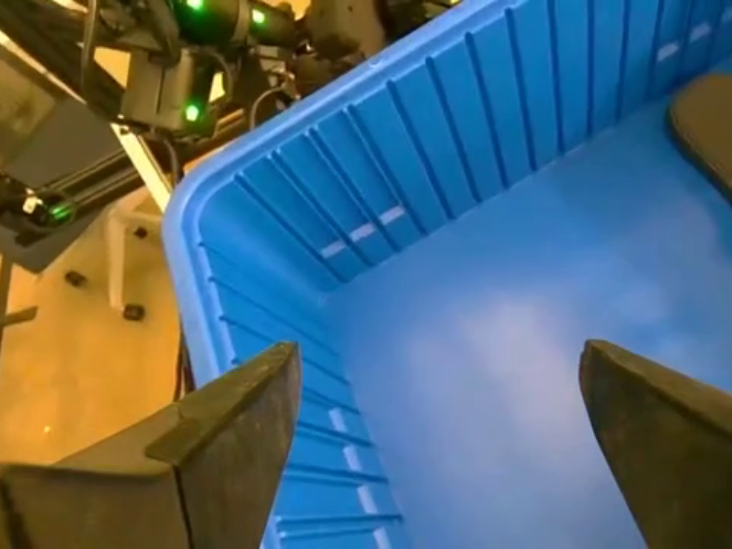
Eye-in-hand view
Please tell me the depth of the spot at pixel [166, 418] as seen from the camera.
7.1 centimetres
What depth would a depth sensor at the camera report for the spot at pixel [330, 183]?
40.5 centimetres
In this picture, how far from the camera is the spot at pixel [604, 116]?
46.1 centimetres
